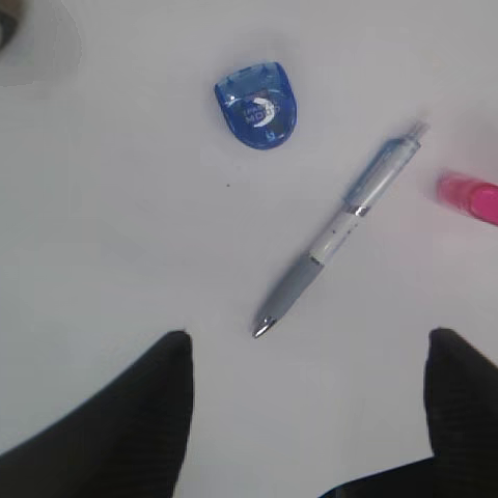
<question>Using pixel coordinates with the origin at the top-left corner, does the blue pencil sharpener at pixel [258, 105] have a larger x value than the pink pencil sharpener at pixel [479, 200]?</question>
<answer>no</answer>
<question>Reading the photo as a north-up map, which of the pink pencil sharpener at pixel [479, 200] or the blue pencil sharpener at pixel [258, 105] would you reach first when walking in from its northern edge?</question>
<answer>the blue pencil sharpener</answer>
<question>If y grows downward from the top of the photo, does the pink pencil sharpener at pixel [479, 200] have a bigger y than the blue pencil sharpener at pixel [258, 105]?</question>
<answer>yes</answer>
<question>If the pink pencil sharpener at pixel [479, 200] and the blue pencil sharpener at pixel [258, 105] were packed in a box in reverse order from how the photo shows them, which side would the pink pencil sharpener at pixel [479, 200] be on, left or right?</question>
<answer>left</answer>
